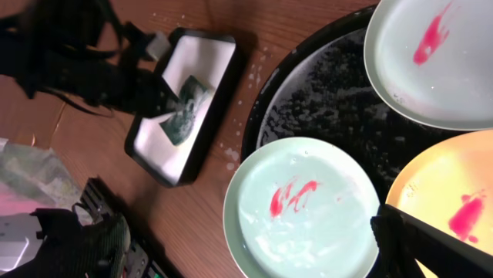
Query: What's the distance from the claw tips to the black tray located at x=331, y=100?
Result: Approximately 0.267 metres.
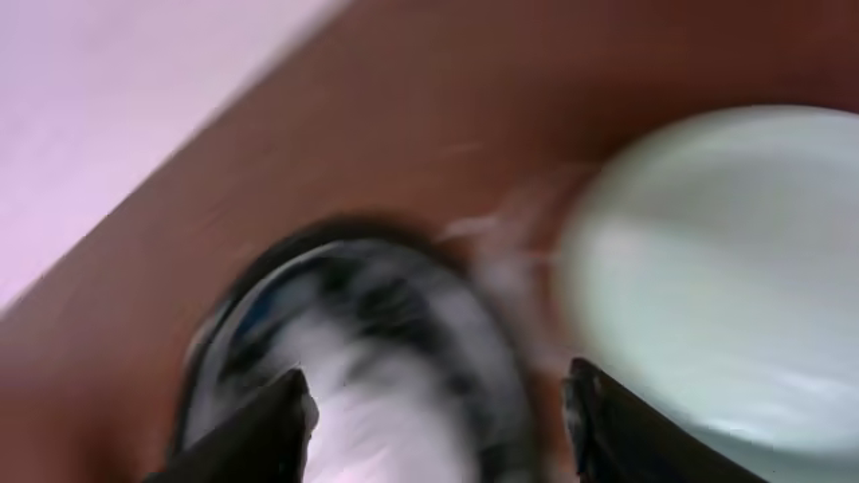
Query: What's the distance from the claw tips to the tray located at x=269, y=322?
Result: Approximately 0.348 metres.
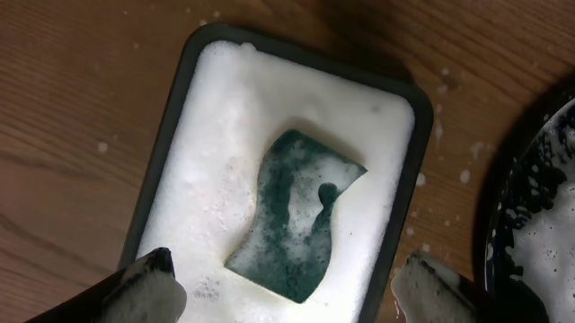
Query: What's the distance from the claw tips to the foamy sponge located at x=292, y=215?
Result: Approximately 0.118 metres.
